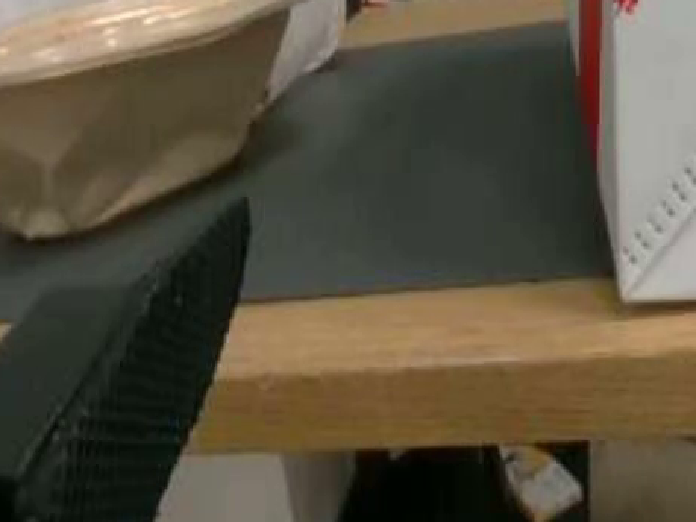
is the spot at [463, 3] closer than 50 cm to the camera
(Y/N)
N
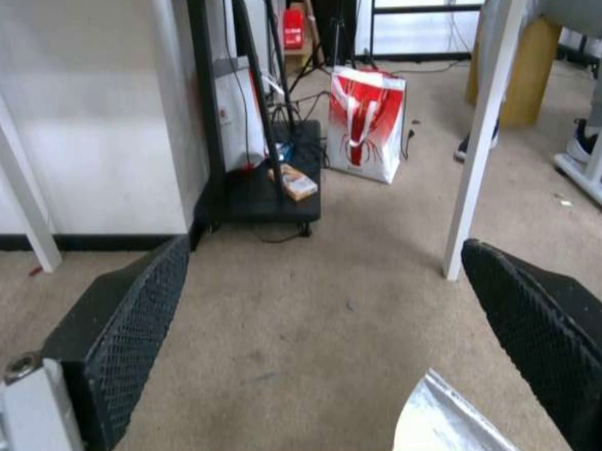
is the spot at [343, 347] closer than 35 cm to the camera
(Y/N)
N
